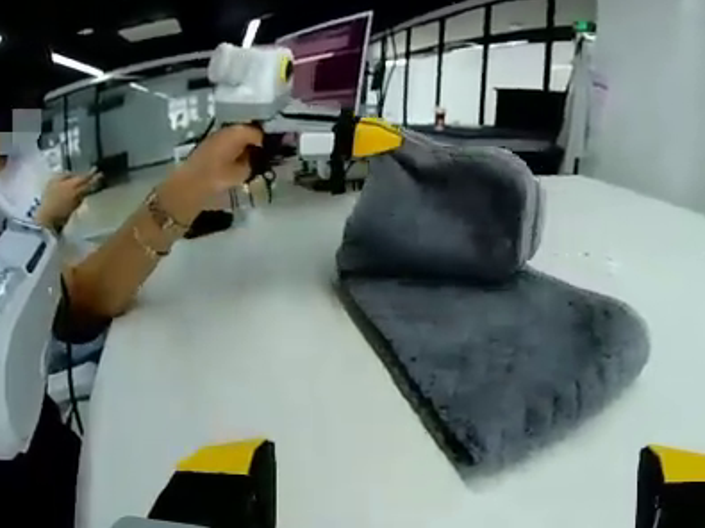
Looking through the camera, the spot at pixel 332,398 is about 24.3 centimeters away.
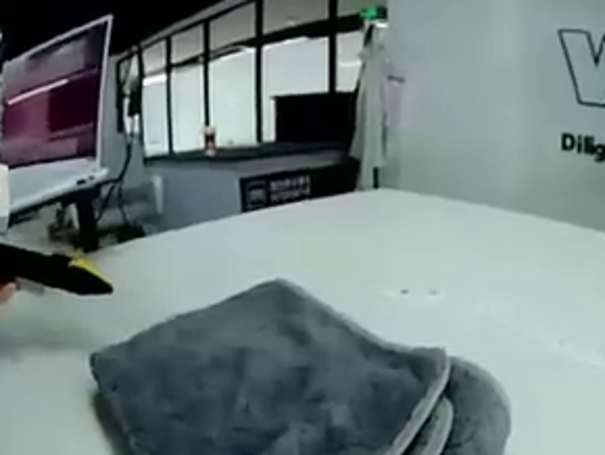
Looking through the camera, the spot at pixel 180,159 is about 278.2 centimeters away.
